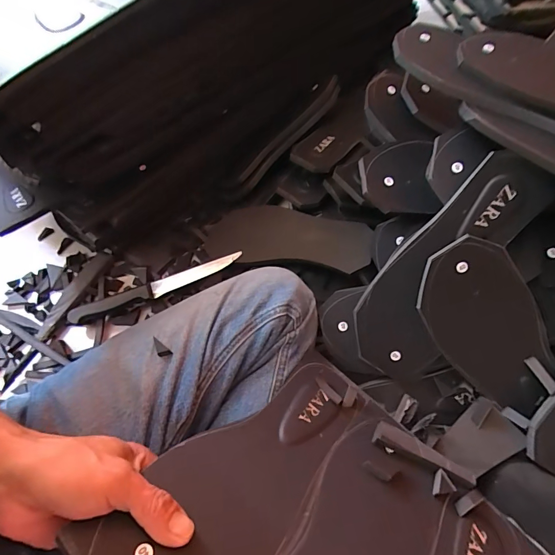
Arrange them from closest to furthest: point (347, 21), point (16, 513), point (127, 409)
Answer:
point (16, 513), point (127, 409), point (347, 21)

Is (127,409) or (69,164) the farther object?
(69,164)

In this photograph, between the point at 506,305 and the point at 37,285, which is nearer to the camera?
the point at 506,305

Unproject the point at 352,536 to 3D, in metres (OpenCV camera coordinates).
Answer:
(0.057, 0.195, 0.278)

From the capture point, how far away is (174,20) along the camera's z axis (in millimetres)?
441

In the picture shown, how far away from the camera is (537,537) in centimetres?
33.4

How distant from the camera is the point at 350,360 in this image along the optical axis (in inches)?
16.91

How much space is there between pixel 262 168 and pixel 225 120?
0.369 ft

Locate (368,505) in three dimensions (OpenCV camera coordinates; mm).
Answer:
(74, 184, 299)

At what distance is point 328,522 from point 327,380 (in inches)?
4.91

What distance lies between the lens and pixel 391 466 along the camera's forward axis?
12.80 inches

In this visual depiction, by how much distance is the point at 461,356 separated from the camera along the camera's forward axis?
0.395 meters

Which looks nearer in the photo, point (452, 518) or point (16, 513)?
point (16, 513)

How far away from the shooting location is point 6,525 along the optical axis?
0.218 meters

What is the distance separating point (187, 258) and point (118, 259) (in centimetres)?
11.4

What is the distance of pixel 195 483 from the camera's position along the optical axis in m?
0.264

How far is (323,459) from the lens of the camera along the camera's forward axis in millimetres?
314

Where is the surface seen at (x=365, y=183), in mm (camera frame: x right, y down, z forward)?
(98, -106, 414)

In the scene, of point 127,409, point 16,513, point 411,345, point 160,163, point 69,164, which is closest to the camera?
point 16,513

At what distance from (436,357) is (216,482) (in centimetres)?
26.1

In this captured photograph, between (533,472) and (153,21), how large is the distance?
62.8 cm

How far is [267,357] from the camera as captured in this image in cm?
38.9
